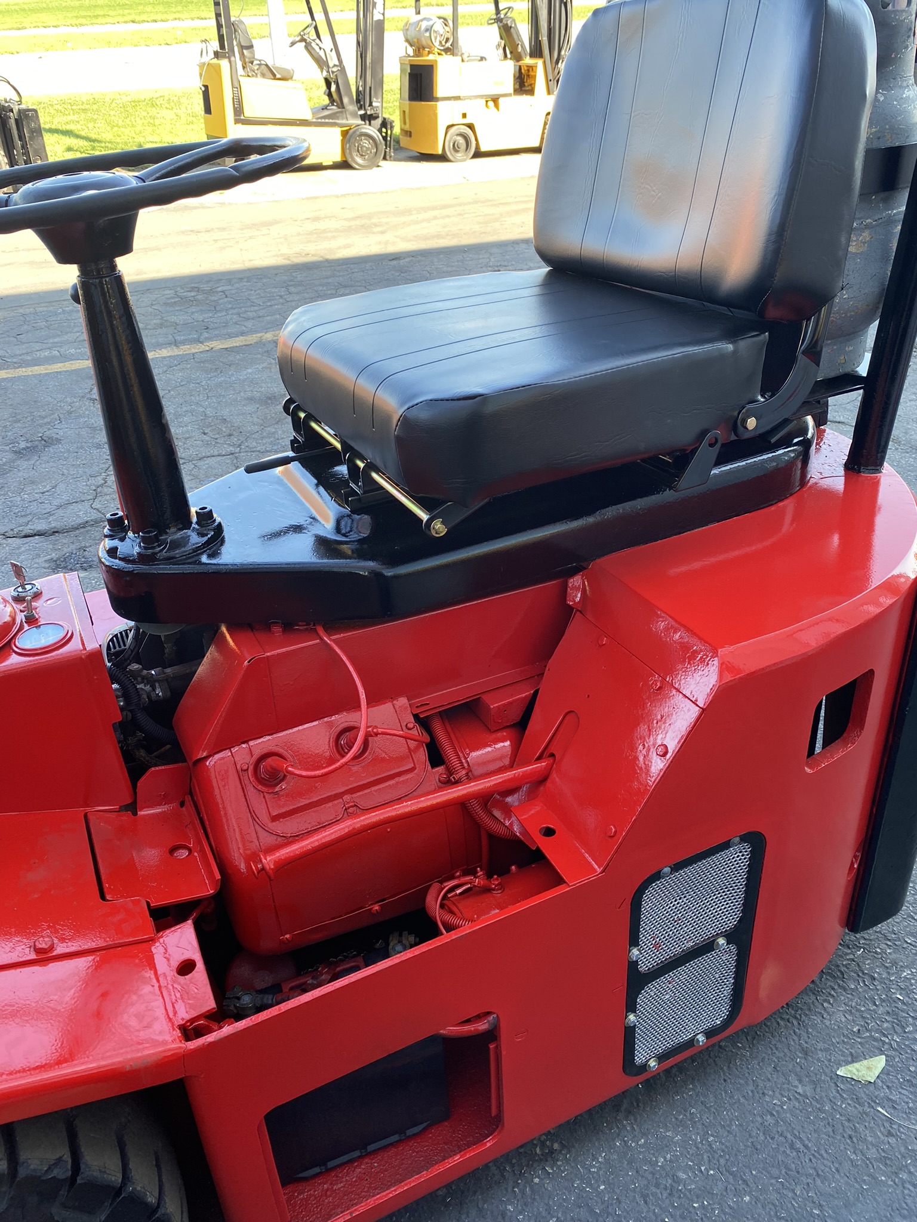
depth of the ventilation slot @ (690, 950) = 1.5 meters
point (871, 790) distance from the seat cushion @ (516, 376) = 0.6 meters
the seat cushion distance from viewpoint = 1.3 meters
point (871, 790)/point (474, 951) closer to camera = Point (474, 951)
